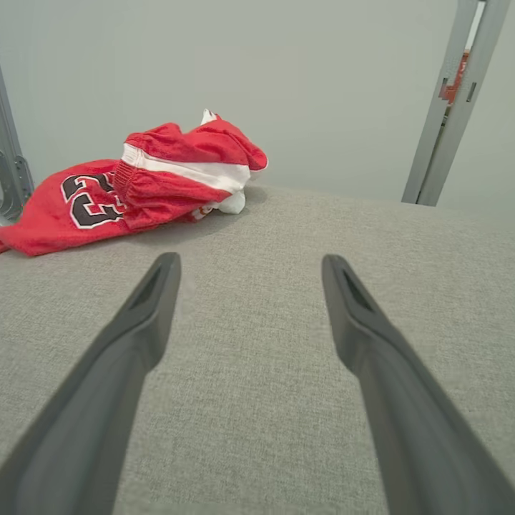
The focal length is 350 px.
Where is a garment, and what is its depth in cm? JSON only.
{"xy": [105, 199], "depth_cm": 37.2}
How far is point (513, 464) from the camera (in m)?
0.184
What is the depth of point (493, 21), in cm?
58.1
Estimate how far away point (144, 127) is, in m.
0.812
